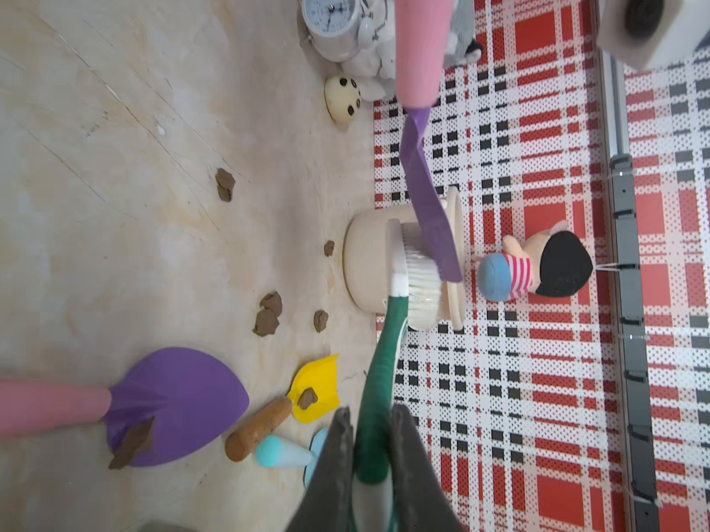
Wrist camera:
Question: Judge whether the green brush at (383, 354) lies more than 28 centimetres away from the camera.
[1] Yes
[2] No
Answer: 2

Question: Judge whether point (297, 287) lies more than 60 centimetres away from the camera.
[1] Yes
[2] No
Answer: 2

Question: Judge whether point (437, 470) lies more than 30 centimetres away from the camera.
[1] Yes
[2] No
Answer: 1

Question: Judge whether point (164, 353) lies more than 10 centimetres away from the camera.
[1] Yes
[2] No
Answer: 1

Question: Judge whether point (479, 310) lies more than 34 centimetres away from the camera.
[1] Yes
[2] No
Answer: 1

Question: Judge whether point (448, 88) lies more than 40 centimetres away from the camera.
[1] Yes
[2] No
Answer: 1

